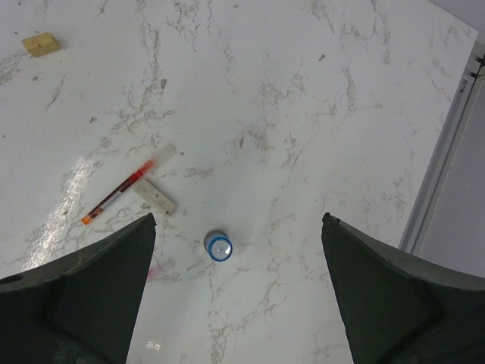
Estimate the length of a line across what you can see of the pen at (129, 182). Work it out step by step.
Actual size ~ 14.3 cm
Edges: (82, 221), (173, 148)
Apparent size = sqrt((173 - 82)**2 + (221 - 148)**2) = 117 px
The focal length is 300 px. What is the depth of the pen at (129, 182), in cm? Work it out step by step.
Distance from the camera = focal length * actual size / apparent size = 300 * 14.3 / 117 = 36.7 cm
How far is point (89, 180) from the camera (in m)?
0.37
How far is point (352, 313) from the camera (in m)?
0.11
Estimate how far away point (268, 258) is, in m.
0.40
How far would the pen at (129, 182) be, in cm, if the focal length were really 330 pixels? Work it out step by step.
Distance from the camera = focal length * actual size / apparent size = 330 * 14.3 / 117 = 40.3 cm
